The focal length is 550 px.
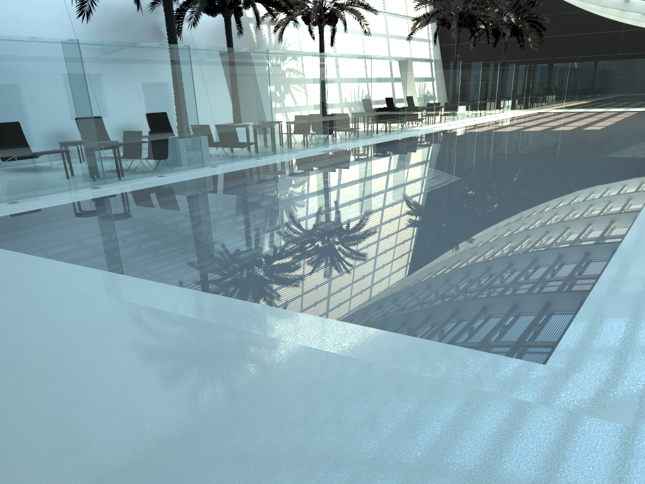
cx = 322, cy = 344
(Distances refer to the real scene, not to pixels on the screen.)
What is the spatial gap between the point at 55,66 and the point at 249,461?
10.4 m

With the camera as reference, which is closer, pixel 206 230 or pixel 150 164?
pixel 206 230

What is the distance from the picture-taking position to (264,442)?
2.76 meters

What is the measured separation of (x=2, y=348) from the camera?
12.9ft

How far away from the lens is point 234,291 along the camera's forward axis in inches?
198

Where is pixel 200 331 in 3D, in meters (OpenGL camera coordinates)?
(-0.91, 0.10, -4.10)

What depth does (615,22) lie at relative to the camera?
32.6 m

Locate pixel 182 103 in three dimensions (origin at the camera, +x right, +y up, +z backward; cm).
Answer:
(-321, 552, -1257)

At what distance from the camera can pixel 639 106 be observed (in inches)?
1276

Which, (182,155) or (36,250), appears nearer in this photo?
(36,250)

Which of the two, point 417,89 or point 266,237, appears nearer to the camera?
point 266,237

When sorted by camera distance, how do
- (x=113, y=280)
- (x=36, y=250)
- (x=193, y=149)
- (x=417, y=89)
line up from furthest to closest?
1. (x=417, y=89)
2. (x=193, y=149)
3. (x=36, y=250)
4. (x=113, y=280)

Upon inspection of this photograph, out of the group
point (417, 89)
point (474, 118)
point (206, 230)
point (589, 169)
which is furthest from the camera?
point (474, 118)

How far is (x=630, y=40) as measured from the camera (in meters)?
32.5

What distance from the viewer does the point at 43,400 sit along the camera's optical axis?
127 inches

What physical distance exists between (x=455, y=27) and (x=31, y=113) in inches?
872

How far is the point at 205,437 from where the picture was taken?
9.26ft

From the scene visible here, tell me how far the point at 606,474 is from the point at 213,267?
14.2 ft

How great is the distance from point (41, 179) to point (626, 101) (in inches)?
1349

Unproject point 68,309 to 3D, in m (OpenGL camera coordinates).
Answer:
(-2.13, 0.29, -4.62)

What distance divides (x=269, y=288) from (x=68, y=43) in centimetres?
830

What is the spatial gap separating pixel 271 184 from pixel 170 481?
30.0ft

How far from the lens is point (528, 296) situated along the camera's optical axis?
464cm
